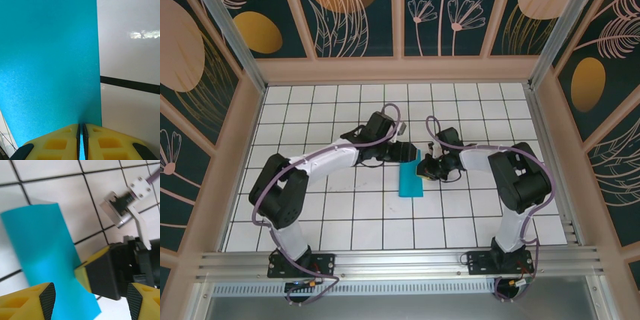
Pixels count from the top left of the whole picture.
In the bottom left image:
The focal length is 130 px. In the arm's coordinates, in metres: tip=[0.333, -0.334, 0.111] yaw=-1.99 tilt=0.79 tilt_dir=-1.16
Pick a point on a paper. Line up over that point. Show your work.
Paper: at (43, 256)
Spot straight below the gripper: (51, 273)
Offset right in the picture ~ -0.012 m
Offset up in the picture ~ 0.021 m
Picture right, in the arm's axes = (cos(yaw), sin(yaw)) = (cos(-1.99), sin(-1.99)) = (-0.407, -0.913)
Picture up, in the arm's axes = (-sin(yaw), cos(yaw)) = (0.913, -0.407)
Move = offset right * picture right + offset up * picture up = -0.012 * (-0.407, -0.913) + 0.021 * (0.913, -0.407) = (0.024, 0.002) m
New position = tip + move = (0.333, -0.334) + (0.024, 0.002) = (0.357, -0.332) m
Distance to move = sqrt(0.024**2 + 0.002**2) = 0.024 m
Lined up to begin with (within 0.02 m)? 0.024 >= 0.02, so no
